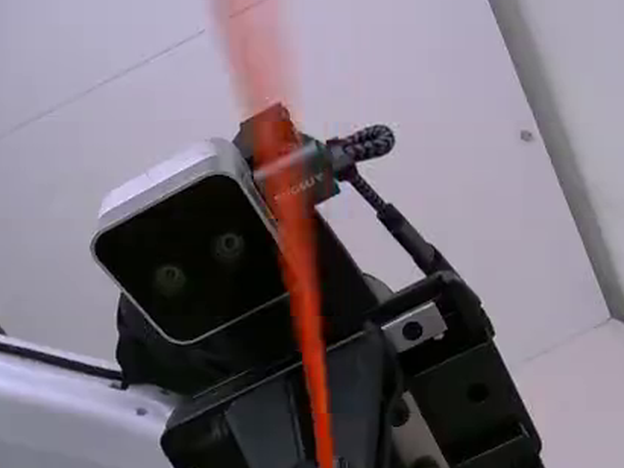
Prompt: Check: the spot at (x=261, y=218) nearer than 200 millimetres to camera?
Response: yes

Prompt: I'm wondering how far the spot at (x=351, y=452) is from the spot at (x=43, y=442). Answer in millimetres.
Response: approx. 196 millimetres

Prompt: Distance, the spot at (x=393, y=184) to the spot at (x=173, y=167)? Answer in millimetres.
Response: approx. 675 millimetres

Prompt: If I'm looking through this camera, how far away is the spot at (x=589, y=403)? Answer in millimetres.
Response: approx. 709 millimetres

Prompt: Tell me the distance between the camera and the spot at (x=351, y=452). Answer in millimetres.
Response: approx. 129 millimetres

